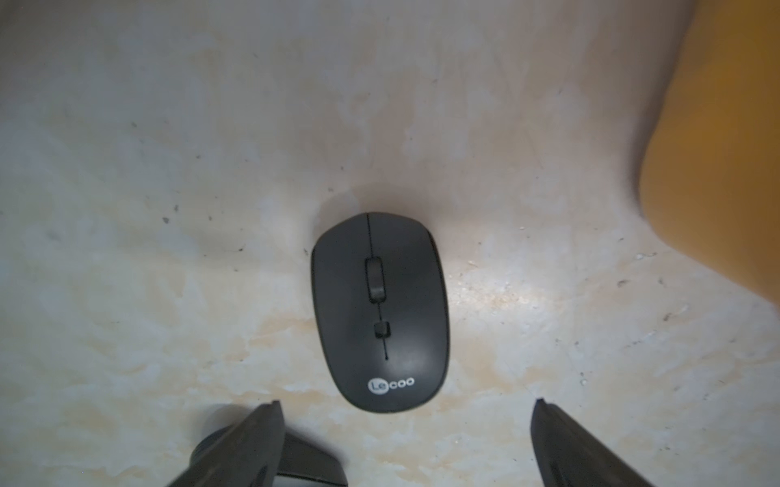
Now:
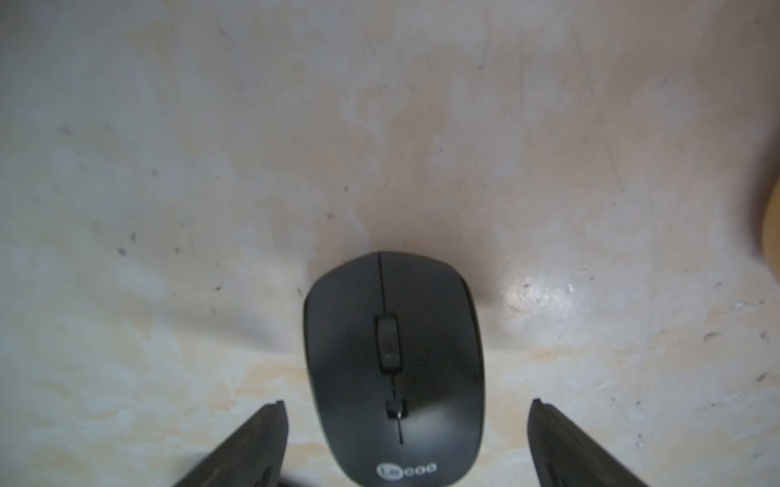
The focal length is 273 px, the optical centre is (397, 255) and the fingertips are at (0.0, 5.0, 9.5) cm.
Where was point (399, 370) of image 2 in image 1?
[384, 300]
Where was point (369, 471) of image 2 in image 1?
[362, 387]
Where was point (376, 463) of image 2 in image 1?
[367, 379]
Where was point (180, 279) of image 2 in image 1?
[210, 242]
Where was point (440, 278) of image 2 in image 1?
[413, 231]
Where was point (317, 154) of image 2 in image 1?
[321, 142]
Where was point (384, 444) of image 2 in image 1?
[373, 361]
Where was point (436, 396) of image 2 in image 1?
[410, 320]
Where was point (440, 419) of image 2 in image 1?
[414, 339]
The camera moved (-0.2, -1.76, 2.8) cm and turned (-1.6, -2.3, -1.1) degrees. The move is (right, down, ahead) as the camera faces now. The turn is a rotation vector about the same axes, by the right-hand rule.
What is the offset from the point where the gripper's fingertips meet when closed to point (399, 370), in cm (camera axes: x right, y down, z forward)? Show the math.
Same point in image 1: (384, 300)
Lens distortion: small
With the camera's turn undone = (384, 300) rotated by (1.6, 2.3, 1.1) degrees = (394, 292)
Disparity in y = 292 - 370 = -78 px
Pixels from centre = 292 - 255 = 37 px
Depth = (focal length × move down - pixels from centre × move ahead) / disparity = (273 × (-1.76) - 37 × 2.8) / (-78) = (-480.48 - 103.6) / (-78) = -584.08 / (-78) = 7.5 cm
Right of the camera ≈ 0.1 cm
Down from the camera ≈ 3.0 cm
Offset = (right, down, depth) - fingertips = (0.1, 3.0, 7.5) - (0.0, 5.0, 9.5) = (0.1, -2.0, -2.0) cm
Would the fingertips close on that exact spot? no
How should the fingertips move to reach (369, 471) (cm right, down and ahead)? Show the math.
Same point in image 1: (362, 387)
Lens distortion: small
With the camera's turn undone = (362, 387) rotated by (1.6, 2.3, 1.1) degrees = (371, 377)
Disparity in y = 377 - 471 = -94 px
Pixels from centre = 377 - 255 = 122 px
Depth = (focal length × move down - pixels from centre × move ahead) / disparity = (273 × (-1.76) - 122 × 2.8) / (-94) = (-480.48 - 341.6) / (-94) = -822.08 / (-94) = 8.7 cm
Right of the camera ≈ -0.9 cm
Down from the camera ≈ 6.5 cm
Offset = (right, down, depth) - fingertips = (-0.9, 6.5, 8.7) - (0.0, 5.0, 9.5) = (-0.9, 1.5, -0.8) cm
Would the fingertips close on that exact spot? yes
